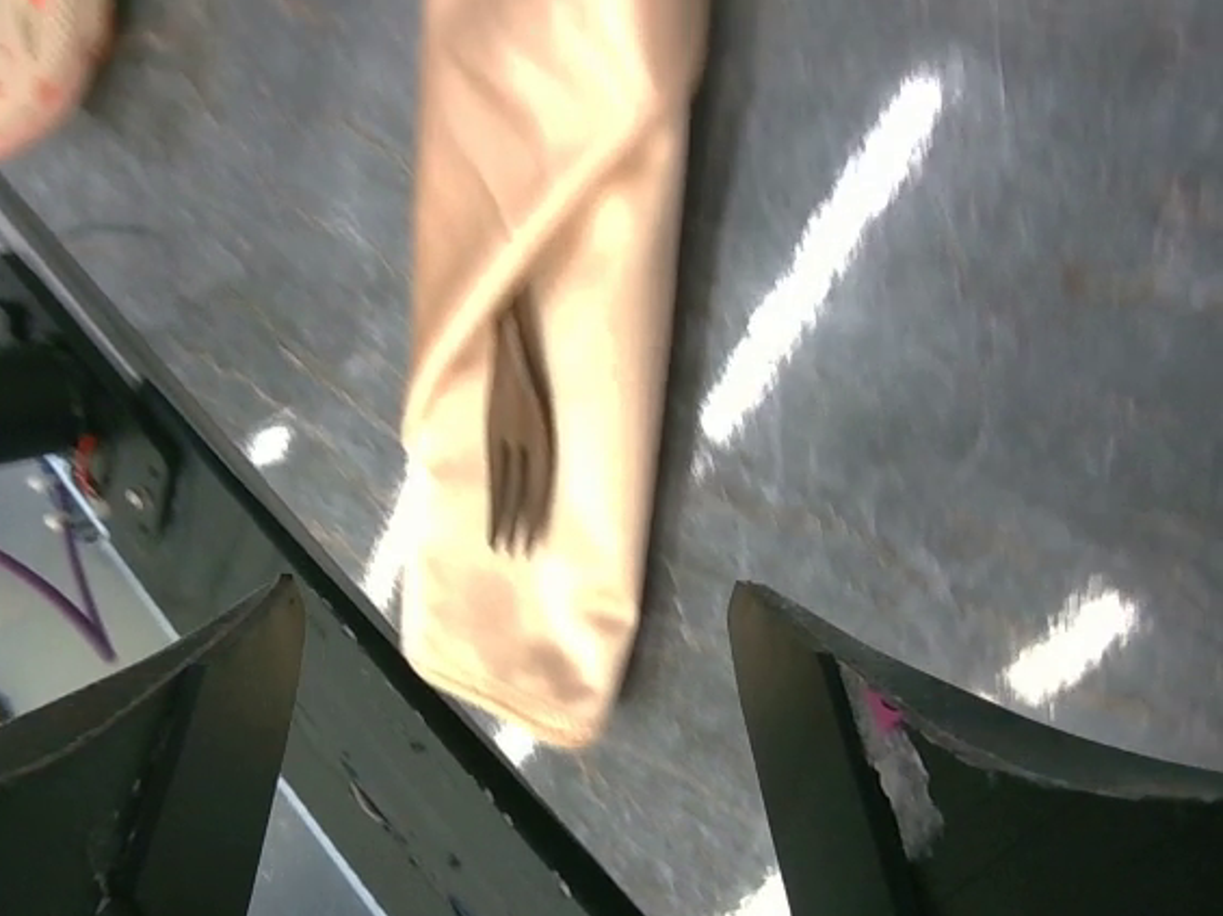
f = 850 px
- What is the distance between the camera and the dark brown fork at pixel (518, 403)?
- 25.0 cm.
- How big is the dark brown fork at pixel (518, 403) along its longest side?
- 7.7 cm.
